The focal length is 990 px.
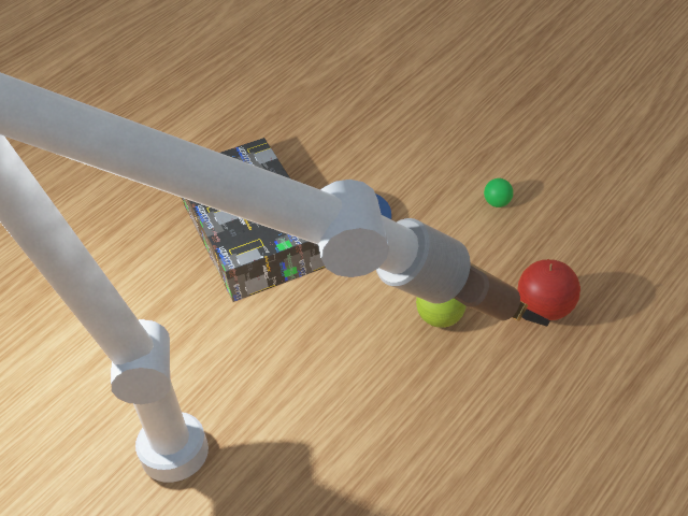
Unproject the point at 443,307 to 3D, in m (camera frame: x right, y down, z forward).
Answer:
(0.126, 0.064, 1.256)

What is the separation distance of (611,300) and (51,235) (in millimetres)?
742

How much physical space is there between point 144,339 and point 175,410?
121mm

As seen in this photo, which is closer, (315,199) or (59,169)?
(315,199)

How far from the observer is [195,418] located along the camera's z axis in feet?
3.903

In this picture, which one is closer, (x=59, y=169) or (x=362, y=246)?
(x=362, y=246)

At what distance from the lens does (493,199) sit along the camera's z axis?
142.4cm

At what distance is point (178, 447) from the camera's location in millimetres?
1153

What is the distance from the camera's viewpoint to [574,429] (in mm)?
1169

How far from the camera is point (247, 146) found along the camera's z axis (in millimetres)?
1499

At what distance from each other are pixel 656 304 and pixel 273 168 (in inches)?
22.62

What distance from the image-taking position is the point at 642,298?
1.303m

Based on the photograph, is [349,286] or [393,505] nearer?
[393,505]

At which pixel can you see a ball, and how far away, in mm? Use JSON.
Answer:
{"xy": [498, 192], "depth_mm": 1419}

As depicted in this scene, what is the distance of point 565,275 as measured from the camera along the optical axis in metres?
1.248

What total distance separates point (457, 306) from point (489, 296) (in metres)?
0.298

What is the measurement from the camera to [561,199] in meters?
1.450

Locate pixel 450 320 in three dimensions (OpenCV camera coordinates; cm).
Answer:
(13.7, 8.1, 126.7)
